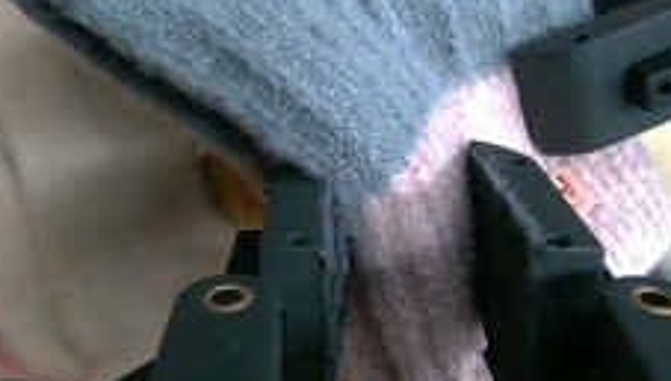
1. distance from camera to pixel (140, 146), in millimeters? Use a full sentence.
The distance between the lens and pixel (140, 146) is 180 millimeters.
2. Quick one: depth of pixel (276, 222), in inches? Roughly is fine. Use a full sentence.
Along the camera's viewing axis, pixel (276, 222) is 3 inches out.
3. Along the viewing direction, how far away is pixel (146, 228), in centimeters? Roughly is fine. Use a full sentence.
Pixel (146, 228) appears at a camera distance of 18 centimeters.
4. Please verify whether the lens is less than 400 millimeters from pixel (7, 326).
Yes
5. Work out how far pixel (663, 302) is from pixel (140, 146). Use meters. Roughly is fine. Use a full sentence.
distance from pixel (663, 302) to pixel (140, 146) is roughly 0.14 meters
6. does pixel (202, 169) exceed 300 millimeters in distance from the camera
No
